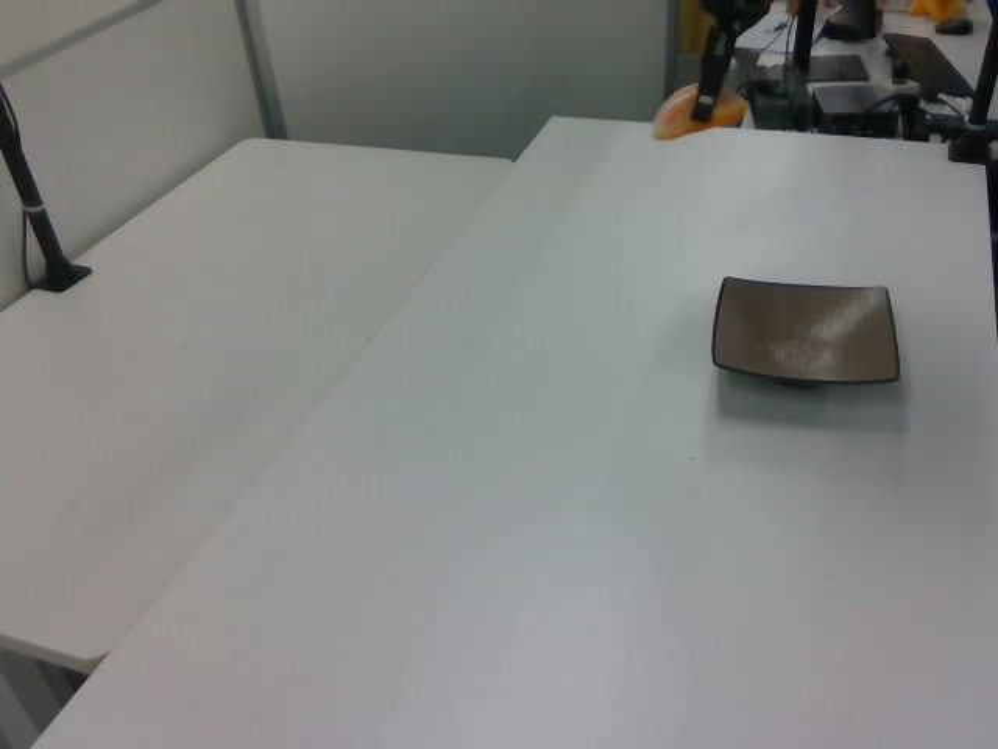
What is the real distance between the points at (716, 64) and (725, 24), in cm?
4.7
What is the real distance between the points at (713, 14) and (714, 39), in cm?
2.8
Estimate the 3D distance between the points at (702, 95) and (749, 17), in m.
0.10
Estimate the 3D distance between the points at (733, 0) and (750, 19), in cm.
3.2
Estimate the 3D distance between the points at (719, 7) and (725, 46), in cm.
4.4
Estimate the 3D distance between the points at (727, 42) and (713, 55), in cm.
2.7
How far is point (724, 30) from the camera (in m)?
1.11
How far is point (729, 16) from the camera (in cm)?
110.1
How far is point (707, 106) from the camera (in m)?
1.18
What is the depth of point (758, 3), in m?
1.10
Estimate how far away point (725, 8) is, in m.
1.10
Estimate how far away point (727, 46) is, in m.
1.12
